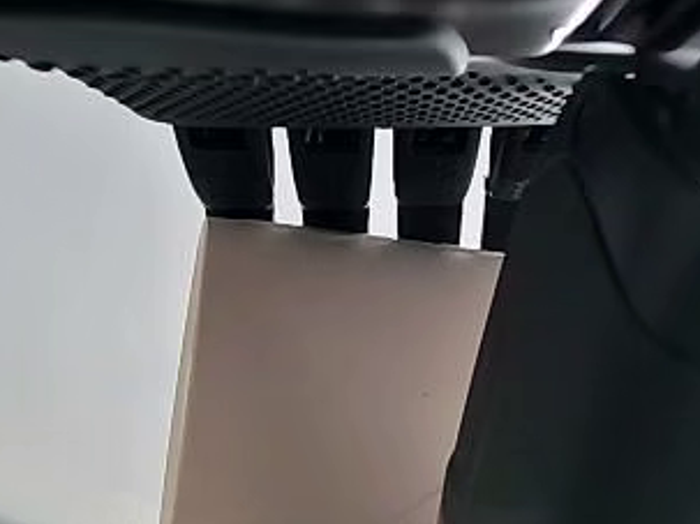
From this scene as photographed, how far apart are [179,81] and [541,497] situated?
60 mm

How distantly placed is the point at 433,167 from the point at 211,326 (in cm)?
5.3

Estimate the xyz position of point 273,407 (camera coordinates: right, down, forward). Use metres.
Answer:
(-0.014, 0.027, 0.133)

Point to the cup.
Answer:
[317, 418]

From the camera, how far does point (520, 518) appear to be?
0.070 m

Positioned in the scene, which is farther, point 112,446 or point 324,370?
point 112,446

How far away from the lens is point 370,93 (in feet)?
0.277

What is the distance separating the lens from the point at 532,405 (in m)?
0.067

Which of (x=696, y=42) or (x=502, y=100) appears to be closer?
(x=696, y=42)

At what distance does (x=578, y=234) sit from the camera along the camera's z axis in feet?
0.201

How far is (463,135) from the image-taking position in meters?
0.132

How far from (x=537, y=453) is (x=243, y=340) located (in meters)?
0.075

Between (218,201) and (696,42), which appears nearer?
(696,42)

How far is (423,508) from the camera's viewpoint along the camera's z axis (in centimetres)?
13.3

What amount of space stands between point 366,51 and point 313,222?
8.5 centimetres

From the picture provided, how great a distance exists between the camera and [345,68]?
64mm

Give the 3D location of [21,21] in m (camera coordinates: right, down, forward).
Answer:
(-0.028, -0.021, 0.063)

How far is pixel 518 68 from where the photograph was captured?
2.87 inches
